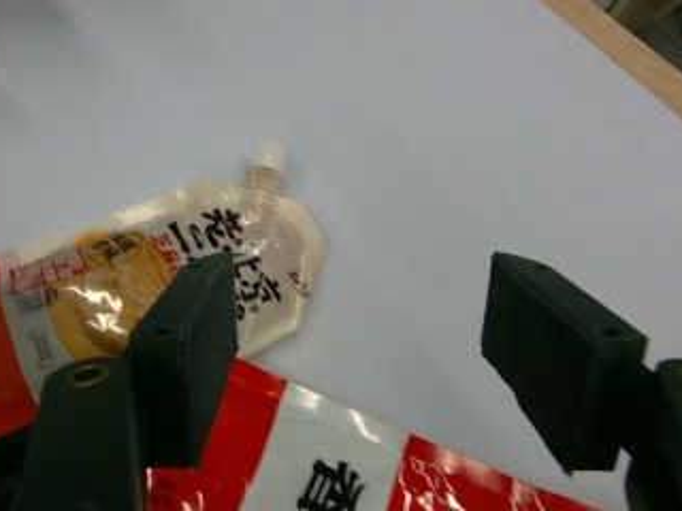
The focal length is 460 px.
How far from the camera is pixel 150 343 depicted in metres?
0.07

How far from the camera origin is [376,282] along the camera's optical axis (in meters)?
0.24

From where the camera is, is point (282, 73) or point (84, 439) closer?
point (84, 439)

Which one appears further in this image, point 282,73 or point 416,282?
point 282,73

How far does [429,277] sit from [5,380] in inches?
7.52

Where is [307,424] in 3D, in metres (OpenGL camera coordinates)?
(-0.014, -0.070, -0.190)

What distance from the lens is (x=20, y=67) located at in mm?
256

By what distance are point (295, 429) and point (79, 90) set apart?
8.72 inches

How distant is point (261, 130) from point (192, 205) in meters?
0.07

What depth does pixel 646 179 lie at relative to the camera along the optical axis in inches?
12.16

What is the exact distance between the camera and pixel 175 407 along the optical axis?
7.0 cm

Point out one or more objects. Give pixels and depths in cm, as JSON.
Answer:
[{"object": "pale spouted pouch", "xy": [265, 256], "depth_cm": 22.6}]

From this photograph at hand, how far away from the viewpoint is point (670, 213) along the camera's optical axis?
0.30 meters

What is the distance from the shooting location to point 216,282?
0.292 ft

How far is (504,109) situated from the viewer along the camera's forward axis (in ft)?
1.03

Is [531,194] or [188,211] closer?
[188,211]

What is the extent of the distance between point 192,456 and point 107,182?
20.0cm

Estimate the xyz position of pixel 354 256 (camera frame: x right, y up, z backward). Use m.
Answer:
(0.007, -0.001, -0.241)
